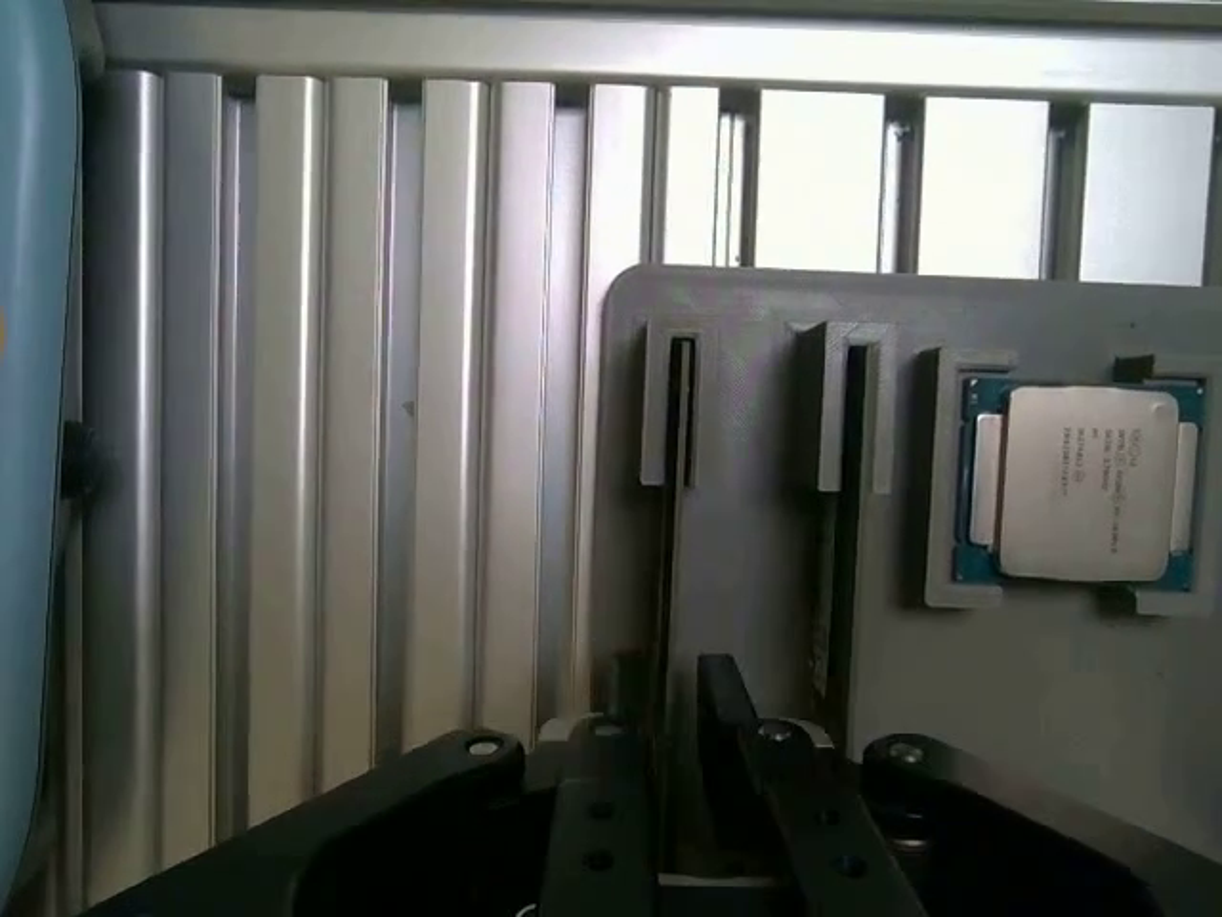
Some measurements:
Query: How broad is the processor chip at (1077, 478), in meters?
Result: 0.038 meters, roughly.
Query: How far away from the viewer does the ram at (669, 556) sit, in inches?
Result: About 6.8 inches from the camera.
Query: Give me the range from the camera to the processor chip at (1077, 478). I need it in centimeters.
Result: Roughly 16.3 centimeters from the viewpoint.
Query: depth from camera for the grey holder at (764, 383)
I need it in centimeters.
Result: Looks like 17.9 centimeters.
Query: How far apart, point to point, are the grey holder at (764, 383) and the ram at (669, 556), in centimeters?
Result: Around 4.7 centimeters.
